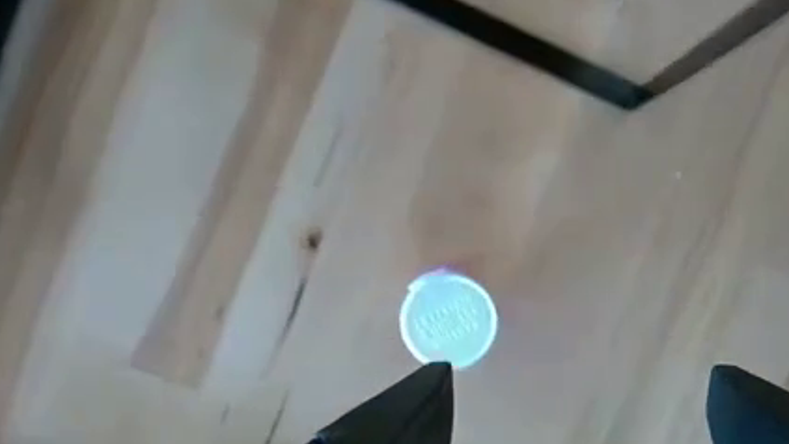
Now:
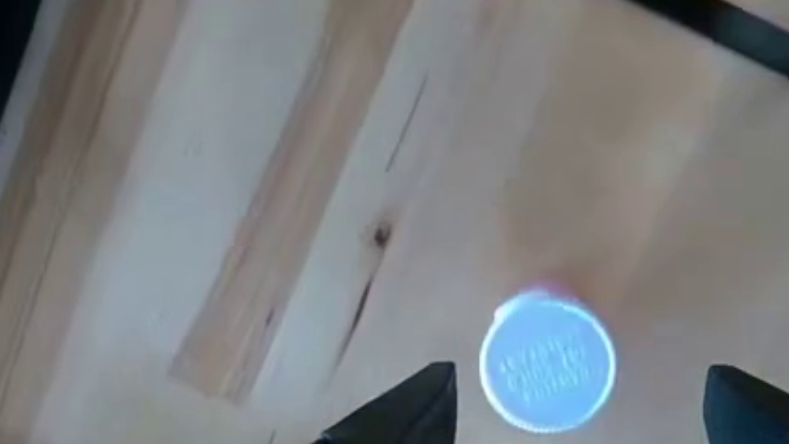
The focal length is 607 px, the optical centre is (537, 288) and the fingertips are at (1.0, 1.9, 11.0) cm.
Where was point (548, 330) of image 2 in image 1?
[448, 296]
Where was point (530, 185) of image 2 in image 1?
[432, 195]
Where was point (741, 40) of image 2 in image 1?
[588, 82]
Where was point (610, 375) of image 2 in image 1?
[493, 327]
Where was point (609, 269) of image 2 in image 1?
[494, 257]
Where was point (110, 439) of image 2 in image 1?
[79, 426]
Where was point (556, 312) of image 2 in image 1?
[454, 283]
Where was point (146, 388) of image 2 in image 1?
[110, 380]
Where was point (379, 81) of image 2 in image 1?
[306, 116]
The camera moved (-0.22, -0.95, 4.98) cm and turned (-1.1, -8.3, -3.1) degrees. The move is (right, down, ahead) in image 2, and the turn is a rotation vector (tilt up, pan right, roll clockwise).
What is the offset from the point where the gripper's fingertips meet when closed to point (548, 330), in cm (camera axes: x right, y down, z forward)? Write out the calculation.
Same point in image 1: (448, 296)
Lens distortion: small
Without the rotation = (448, 296) rotated by (1.1, 8.3, 3.1) degrees = (537, 282)
Shift in y = 282 - 330 = -48 px
Pixels from centre = 282 - 288 = -6 px
Depth = (focal length · move down - pixels from centre · move ahead) / shift = (607 · (-0.95) - (-6) · 4.98) / (-48) = (-576.65 - (-29.88)) / (-48) = -546.77 / (-48) = 11.4 cm
Right of the camera = (x - centre x) · depth / focal length = (548 - 537) · 11.4 / 607 = 0.2 cm
Down from the camera = (y - centre y) · depth / focal length = (330 - 288) · 11.4 / 607 = 0.8 cm
From the fingertips = (right, down, depth) - fingertips = (0.2, 0.8, 11.4) - (1.0, 1.9, 11.0) = (-0.8, -1.1, 0.4) cm
Between the fingers? maybe
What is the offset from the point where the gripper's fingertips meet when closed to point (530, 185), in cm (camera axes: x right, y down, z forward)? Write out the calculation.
Same point in image 1: (432, 195)
Lens distortion: small
Without the rotation = (432, 195) rotated by (1.1, 8.3, 3.1) degrees = (526, 181)
Shift in x = 526 - 530 = -4 px, too small to triangulate
Estimated depth ≈ 16.9 cm
Right of the camera = (x - centre x) · depth / focal length = (530 - 537) · 16.9 / 607 = -0.2 cm
Down from the camera = (y - centre y) · depth / focal length = (185 - 288) · 16.9 / 607 = -2.9 cm
From the fingertips = (right, down, depth) - fingertips = (-0.2, -2.9, 16.9) - (1.0, 1.9, 11.0) = (-1.2, -4.8, 5.9) cm
Between the fingers? no
